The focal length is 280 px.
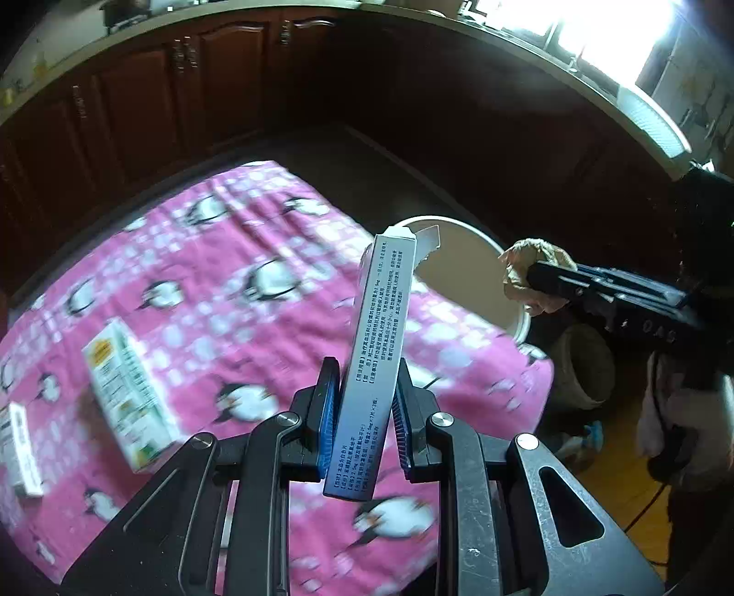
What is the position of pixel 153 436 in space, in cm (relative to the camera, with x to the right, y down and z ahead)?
(-14.4, 9.3, 13.7)

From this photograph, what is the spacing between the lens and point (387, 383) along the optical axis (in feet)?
0.33

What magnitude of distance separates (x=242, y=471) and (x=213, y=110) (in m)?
1.28

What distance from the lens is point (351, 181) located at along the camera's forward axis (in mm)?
1174

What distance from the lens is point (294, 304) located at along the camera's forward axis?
24.5 centimetres

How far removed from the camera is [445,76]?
802 millimetres

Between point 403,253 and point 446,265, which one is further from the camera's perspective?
point 446,265

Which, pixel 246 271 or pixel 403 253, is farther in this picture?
pixel 246 271

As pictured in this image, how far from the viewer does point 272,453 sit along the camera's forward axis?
0.210ft

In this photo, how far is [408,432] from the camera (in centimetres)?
8.0

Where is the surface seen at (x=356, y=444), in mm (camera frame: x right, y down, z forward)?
(-3, 51, 91)

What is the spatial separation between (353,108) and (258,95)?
0.52 meters

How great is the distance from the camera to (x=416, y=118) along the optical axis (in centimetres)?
103.3

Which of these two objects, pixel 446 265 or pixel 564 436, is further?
pixel 564 436

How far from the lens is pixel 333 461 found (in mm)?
88

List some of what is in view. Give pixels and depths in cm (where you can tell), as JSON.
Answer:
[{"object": "white bin", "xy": [464, 271], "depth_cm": 53.3}, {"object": "round brownish container", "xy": [587, 367], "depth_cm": 67.7}, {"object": "pink penguin-print cloth", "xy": [257, 321], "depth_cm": 23.3}, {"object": "small white box", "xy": [21, 449]}]

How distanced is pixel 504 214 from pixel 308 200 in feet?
3.15

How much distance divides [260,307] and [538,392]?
0.25 meters
